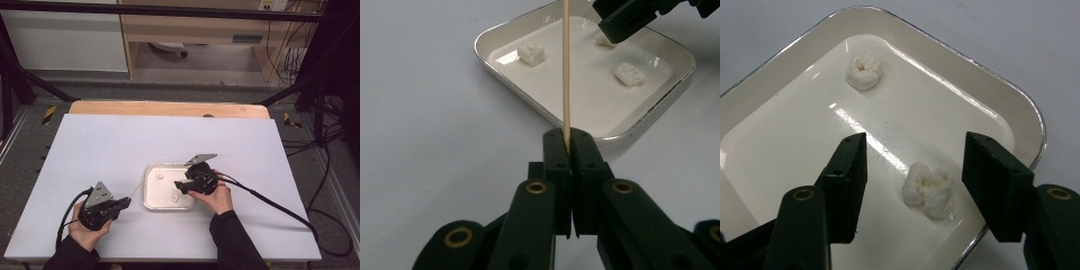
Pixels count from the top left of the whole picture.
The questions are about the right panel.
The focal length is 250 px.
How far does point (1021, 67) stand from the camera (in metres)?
0.151

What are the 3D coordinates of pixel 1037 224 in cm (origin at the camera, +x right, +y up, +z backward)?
(3.5, -2.3, -6.2)

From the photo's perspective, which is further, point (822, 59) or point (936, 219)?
point (822, 59)

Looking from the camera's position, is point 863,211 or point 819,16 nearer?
point 863,211

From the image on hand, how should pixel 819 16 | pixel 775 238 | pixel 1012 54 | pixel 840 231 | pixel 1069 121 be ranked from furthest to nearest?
pixel 819 16 > pixel 1012 54 > pixel 1069 121 > pixel 840 231 > pixel 775 238

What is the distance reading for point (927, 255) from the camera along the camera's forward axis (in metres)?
0.109

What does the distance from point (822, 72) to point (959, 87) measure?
88 millimetres

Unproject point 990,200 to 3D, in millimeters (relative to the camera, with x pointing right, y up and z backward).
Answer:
(29, -21, -78)

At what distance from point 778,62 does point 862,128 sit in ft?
0.226

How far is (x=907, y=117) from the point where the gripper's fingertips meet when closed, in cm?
3.2

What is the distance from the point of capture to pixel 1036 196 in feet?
0.215

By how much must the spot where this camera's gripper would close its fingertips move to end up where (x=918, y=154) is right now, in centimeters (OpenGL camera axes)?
(0.3, -0.4, -1.7)

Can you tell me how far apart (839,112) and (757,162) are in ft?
0.177

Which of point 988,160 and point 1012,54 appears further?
point 1012,54

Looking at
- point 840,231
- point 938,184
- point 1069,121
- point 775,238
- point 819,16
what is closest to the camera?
point 775,238

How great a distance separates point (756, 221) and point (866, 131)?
0.073m

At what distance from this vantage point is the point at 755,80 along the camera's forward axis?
0.145 metres

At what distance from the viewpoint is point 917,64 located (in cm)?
15.5

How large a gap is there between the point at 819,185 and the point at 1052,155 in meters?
0.117

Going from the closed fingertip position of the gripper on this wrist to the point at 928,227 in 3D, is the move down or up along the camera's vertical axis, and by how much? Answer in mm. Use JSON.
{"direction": "down", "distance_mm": 37}

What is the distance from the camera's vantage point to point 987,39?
163 mm

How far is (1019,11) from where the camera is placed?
0.562ft

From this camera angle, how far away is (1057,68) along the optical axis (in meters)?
0.149

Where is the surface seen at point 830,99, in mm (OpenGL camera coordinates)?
(-43, 22, -150)

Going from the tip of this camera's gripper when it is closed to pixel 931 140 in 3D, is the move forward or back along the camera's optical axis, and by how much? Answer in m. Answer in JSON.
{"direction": "forward", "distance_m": 0.020}

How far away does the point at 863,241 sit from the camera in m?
0.113

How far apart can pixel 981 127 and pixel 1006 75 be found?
4.2 cm
